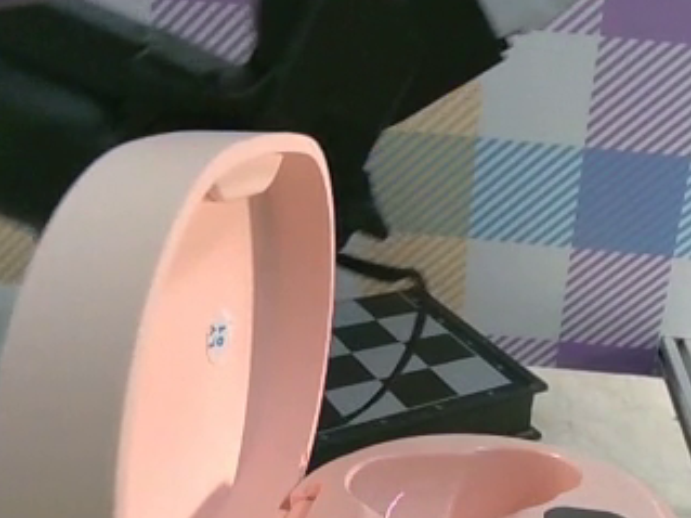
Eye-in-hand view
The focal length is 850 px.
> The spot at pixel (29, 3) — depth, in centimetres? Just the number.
24.7
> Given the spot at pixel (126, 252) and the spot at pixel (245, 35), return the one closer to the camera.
spot at pixel (126, 252)
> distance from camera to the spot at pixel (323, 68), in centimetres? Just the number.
23.5
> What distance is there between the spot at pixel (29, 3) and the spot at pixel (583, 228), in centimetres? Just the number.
53.3
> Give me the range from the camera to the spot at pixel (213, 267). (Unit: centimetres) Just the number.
8.8
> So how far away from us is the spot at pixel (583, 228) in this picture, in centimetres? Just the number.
69.6
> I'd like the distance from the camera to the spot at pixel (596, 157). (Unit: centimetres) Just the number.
67.3
